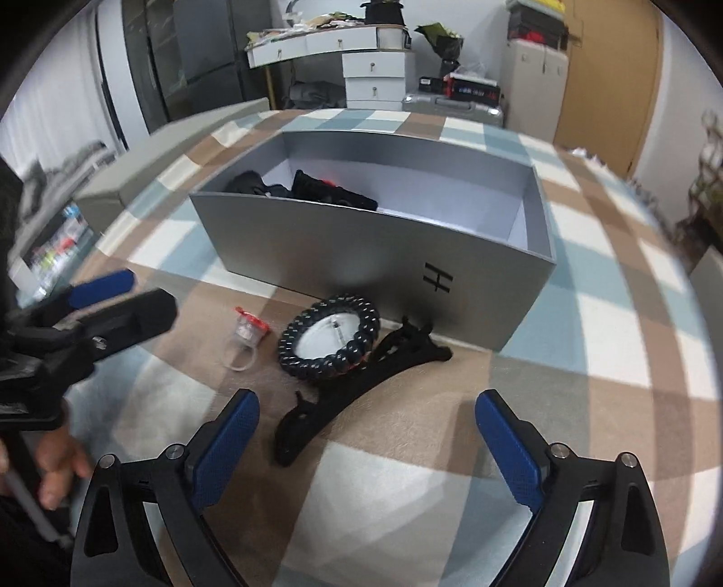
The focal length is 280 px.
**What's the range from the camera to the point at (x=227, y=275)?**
172 millimetres.

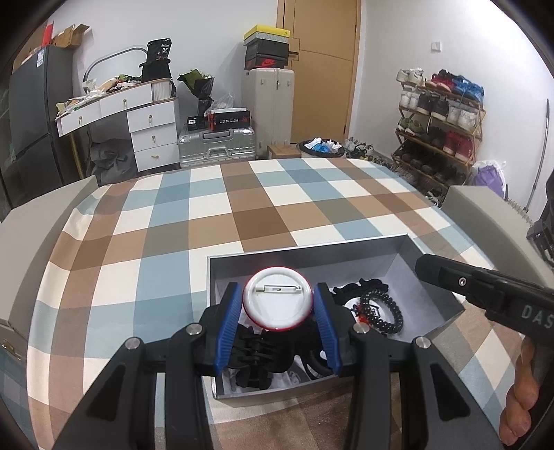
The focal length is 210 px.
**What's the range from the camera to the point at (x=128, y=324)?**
156 millimetres.

